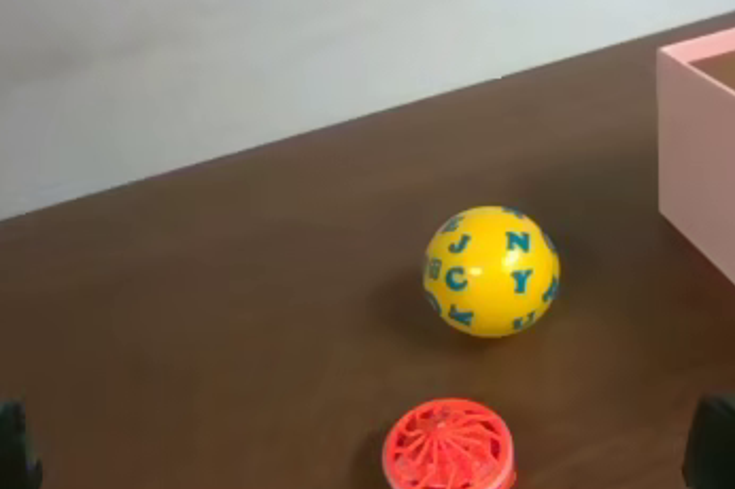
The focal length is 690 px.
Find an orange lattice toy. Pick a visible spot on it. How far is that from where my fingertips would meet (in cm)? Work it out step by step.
Where the fingertips would meet: pixel (364, 435), depth ≈ 9.5 cm
Orange lattice toy: pixel (449, 464), depth ≈ 26.6 cm
Forward = object depth - fingertip depth = 26.6 - 9.5 = 17.1 cm
Right of the fingertips ≈ 3.1 cm
Down from the fingertips ≈ 7.2 cm
Total distance = √(forward² + right² + down²) = √(17.1² + 3.1² + 7.2²) = 18.8 cm
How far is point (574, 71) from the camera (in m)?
0.62
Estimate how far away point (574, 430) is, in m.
0.30
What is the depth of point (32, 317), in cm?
47.3
